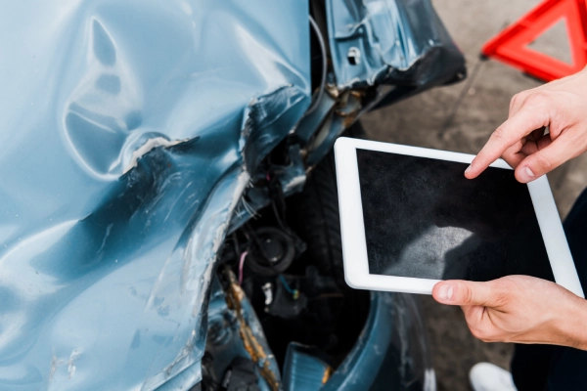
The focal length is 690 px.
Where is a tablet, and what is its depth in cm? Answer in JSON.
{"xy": [442, 220], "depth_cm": 69.0}
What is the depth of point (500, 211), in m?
0.72
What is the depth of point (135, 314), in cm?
63.9
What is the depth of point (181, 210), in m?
0.68
